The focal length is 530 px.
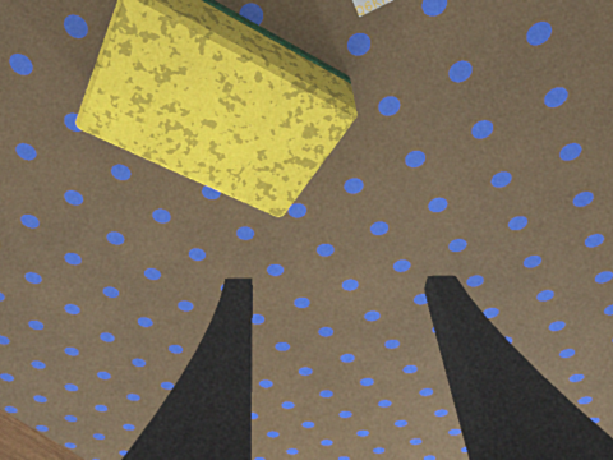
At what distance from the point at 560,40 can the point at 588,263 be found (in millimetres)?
128

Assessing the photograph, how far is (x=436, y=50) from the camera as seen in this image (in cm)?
20.7

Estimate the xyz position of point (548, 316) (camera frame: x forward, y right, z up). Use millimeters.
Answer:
(311, 137, -49)

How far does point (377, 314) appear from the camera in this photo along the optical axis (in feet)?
1.010

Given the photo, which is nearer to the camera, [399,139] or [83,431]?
[399,139]

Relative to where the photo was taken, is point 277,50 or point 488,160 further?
point 488,160

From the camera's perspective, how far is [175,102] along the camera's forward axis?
18.4 centimetres

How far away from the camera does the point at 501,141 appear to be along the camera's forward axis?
23.4 centimetres

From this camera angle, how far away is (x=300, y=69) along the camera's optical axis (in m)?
0.188

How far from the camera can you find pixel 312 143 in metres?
0.197

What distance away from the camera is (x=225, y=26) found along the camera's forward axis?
7.05 inches

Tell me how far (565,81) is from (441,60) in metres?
0.051

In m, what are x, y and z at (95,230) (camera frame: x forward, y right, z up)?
(0.261, -0.106, 0.000)

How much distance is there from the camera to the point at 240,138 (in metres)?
0.194

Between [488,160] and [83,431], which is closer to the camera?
[488,160]

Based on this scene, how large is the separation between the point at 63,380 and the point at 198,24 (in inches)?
10.82

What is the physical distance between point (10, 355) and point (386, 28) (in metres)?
0.297

